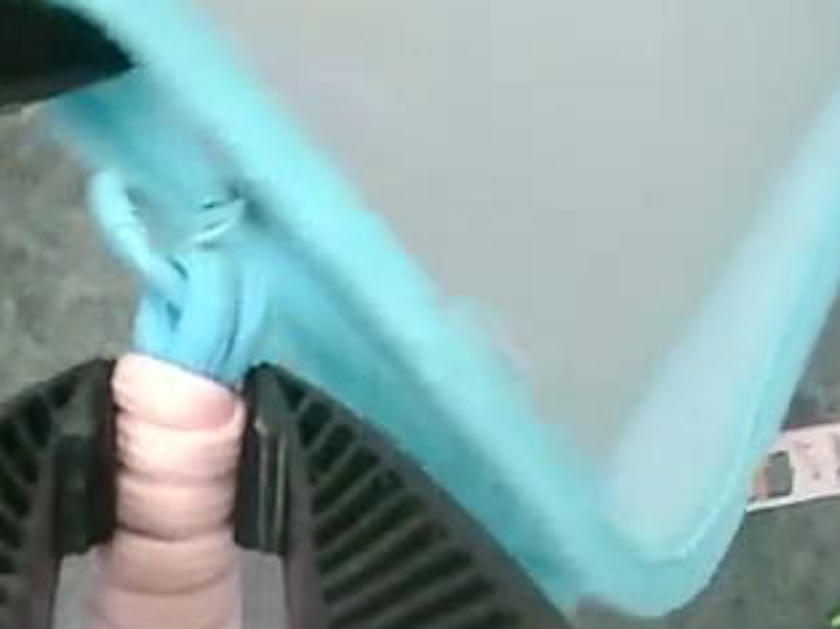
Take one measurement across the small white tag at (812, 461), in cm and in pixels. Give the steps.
Physical span: about 1.5 cm
Edge pixels: (806, 428), (820, 498)
Span in pixels = sqrt((820 - 806)^2 + (498 - 428)^2) = 71 px
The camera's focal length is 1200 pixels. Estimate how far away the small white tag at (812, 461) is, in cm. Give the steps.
Distance from the camera = focal length * physical span / span in pixels = 1200 * 1.5 / 71 = 25.4 cm
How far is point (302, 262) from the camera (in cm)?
16.3
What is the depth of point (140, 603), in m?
0.128
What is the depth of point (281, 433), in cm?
12.1
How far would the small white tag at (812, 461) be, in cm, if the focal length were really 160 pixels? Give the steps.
Distance from the camera = focal length * physical span / span in pixels = 160 * 1.5 / 71 = 3.4 cm
